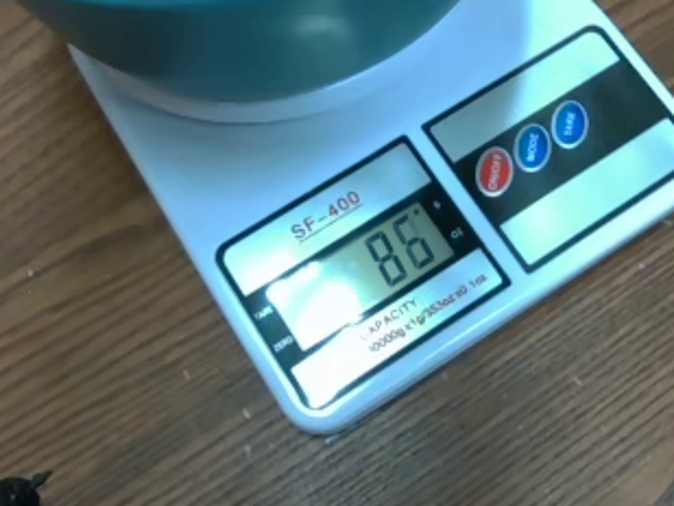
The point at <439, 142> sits 21.4 centimetres from the camera.
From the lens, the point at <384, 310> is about 20.1 centimetres away.
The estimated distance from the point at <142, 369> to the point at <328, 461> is 6.4 centimetres.
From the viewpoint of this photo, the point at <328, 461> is 20.3 centimetres away.
